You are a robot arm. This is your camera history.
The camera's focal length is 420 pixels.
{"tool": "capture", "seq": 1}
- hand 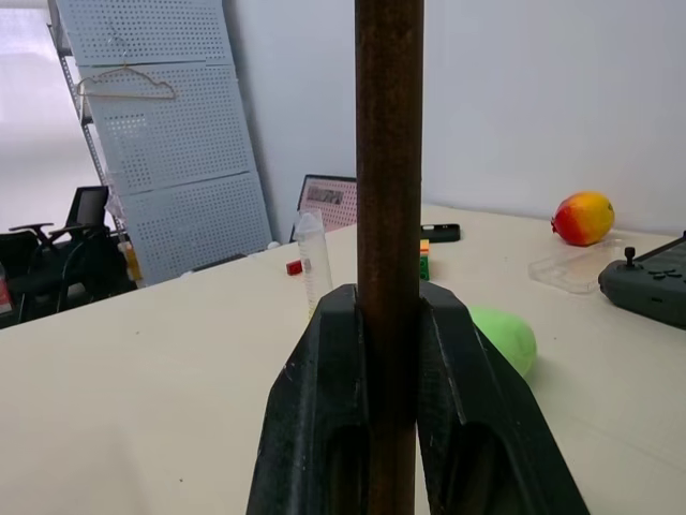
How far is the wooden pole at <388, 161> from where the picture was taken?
7.5 centimeters
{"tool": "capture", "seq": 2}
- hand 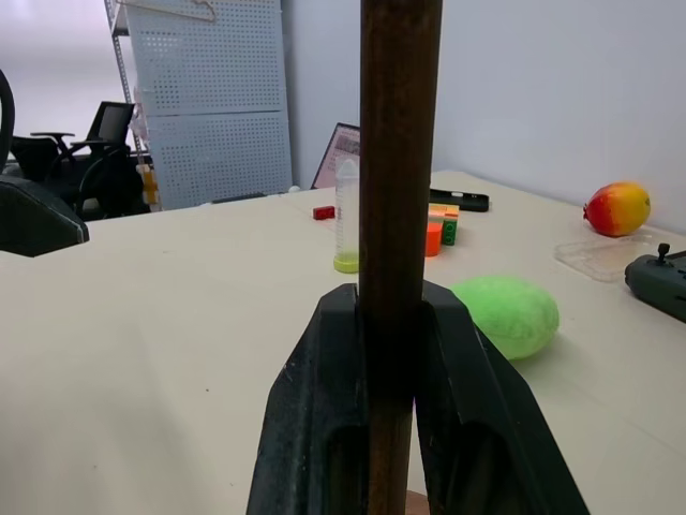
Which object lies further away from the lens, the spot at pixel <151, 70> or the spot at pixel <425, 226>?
the spot at pixel <151, 70>
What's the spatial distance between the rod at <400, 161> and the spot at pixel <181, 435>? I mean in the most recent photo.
24.7 centimeters
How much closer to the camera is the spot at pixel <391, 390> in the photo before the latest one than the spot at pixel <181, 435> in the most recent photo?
17.4 centimeters
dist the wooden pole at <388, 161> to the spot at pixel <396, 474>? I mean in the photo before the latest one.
6.2 centimeters
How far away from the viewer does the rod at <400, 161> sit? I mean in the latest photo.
7.0 centimeters
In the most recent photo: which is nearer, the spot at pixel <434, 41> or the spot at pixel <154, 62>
the spot at pixel <434, 41>
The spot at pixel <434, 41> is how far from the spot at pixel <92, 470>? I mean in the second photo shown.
27.1 centimeters
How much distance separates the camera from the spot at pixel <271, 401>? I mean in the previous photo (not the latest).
6.6 centimeters
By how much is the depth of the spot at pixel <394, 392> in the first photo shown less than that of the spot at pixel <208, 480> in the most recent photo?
14.4 centimeters
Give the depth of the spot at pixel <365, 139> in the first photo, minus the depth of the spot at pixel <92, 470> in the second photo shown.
-15.7 centimeters
